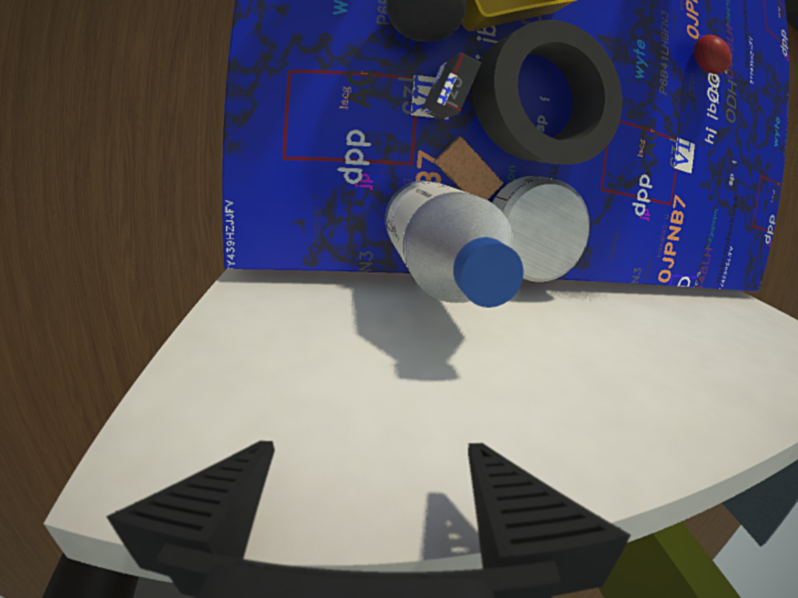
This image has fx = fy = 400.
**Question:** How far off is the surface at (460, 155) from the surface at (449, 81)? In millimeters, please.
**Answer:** 71

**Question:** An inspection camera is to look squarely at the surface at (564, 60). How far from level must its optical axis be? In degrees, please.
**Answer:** 0

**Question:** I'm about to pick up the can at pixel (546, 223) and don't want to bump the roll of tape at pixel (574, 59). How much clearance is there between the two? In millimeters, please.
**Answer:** 12

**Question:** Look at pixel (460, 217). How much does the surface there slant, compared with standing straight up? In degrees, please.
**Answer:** 30

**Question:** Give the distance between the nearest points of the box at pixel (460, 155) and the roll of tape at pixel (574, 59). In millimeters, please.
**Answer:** 19

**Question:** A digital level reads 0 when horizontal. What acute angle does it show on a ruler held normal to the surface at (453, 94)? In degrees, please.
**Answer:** 90

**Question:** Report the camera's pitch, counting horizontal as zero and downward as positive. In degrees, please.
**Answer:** 68

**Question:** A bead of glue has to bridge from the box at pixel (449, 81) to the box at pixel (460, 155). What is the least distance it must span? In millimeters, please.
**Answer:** 20

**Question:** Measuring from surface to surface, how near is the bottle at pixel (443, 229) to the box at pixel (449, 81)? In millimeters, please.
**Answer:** 50

